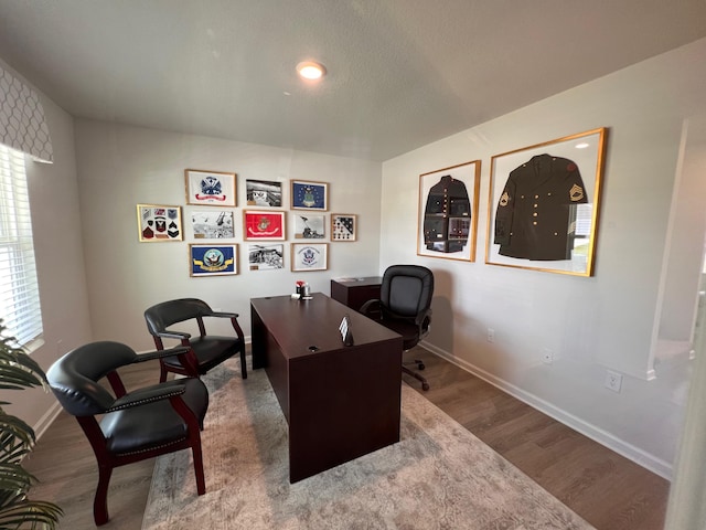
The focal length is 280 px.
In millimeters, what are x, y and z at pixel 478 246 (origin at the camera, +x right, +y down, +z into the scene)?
(1218, -177, 2758)

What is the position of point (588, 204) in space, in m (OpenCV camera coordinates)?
(1.61, -0.41, 1.94)

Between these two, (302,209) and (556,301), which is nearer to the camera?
(556,301)

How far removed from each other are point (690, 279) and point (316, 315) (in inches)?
91.0

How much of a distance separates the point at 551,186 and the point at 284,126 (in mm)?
2382

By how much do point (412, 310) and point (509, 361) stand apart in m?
0.95

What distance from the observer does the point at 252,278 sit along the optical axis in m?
3.47

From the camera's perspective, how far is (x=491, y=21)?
55.2 inches

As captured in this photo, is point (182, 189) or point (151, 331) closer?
point (151, 331)

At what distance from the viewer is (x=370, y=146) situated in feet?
11.1

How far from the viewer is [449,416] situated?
2.17 metres

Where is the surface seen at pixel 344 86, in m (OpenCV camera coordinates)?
(-0.06, -1.27, 2.01)

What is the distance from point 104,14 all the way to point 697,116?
10.1 feet

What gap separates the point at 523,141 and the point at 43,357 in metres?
4.02

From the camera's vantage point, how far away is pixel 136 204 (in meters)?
2.88

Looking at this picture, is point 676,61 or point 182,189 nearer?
point 676,61

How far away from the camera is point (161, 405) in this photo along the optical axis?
61.9 inches

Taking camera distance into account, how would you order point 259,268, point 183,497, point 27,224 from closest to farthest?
1. point 183,497
2. point 27,224
3. point 259,268

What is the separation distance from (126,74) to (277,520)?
9.23 ft

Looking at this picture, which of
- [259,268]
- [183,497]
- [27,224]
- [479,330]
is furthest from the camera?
[259,268]

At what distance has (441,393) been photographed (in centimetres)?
249

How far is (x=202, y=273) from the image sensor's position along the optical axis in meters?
3.21

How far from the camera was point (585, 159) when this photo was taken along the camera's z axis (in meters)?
1.95
